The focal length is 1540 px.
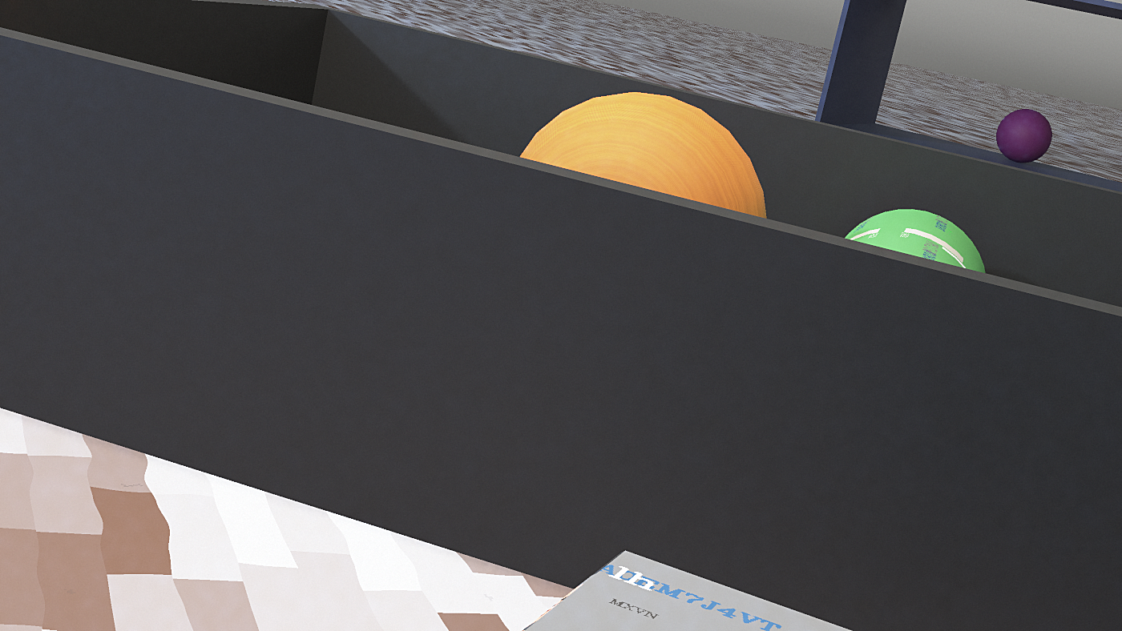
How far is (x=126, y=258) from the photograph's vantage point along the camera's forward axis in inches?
11.94

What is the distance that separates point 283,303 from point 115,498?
4.8cm

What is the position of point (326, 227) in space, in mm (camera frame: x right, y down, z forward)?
(-44, -17, 290)

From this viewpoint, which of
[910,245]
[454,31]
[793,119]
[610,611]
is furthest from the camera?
[454,31]

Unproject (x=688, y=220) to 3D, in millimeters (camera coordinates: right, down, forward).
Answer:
(23, -17, 271)

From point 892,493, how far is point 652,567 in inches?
3.26

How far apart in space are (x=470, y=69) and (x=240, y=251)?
0.30 m

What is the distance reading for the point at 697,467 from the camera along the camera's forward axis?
278 mm

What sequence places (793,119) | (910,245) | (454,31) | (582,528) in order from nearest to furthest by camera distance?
(582,528), (910,245), (793,119), (454,31)

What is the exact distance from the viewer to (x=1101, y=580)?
262mm

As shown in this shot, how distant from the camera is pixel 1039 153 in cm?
160.7

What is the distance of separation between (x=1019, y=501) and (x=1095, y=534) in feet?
0.04

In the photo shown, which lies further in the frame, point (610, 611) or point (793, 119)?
point (793, 119)

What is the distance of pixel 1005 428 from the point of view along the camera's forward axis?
0.26 m

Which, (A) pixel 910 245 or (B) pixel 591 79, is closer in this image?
(A) pixel 910 245

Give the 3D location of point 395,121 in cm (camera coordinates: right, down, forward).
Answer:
(-6.4, -7.5, 59.1)

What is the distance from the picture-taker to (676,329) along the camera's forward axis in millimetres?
275

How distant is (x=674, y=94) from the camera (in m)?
0.56

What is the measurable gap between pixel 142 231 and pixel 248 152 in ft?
0.09

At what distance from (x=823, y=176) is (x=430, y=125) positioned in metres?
0.15

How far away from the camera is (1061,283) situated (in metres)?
0.53

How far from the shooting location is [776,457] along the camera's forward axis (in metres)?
0.27
